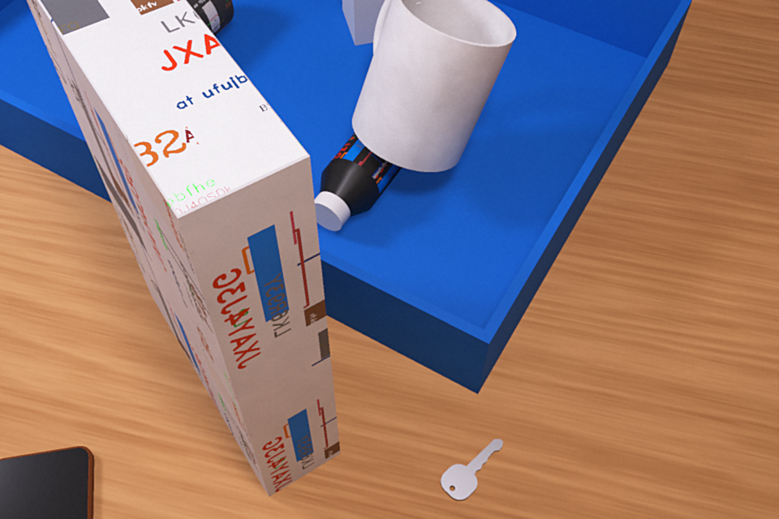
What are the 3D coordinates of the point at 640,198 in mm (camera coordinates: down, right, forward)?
(-51, 211, 705)

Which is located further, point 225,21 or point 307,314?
point 225,21

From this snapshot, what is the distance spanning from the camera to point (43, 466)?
1.838 ft

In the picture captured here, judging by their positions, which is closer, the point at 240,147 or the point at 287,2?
the point at 240,147

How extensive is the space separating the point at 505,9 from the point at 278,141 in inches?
22.51

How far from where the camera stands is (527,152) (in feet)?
2.392

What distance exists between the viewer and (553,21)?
823mm

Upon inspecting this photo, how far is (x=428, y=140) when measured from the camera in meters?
0.617

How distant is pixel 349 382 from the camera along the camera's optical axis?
1.990 ft

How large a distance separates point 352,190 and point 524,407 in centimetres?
20.9

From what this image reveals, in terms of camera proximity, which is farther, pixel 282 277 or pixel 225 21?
pixel 225 21

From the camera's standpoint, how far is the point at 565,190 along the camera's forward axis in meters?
0.706

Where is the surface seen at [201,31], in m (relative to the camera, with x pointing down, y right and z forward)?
(-0.098, -0.081, 0.362)

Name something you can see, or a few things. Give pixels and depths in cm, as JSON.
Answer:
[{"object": "mug", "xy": [430, 79], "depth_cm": 58.5}, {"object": "key", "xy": [466, 474], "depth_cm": 56.4}]

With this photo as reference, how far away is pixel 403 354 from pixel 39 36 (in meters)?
0.487

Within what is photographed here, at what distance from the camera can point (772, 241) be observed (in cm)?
68.1

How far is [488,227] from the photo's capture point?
2.241 ft

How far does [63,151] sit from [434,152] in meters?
0.297
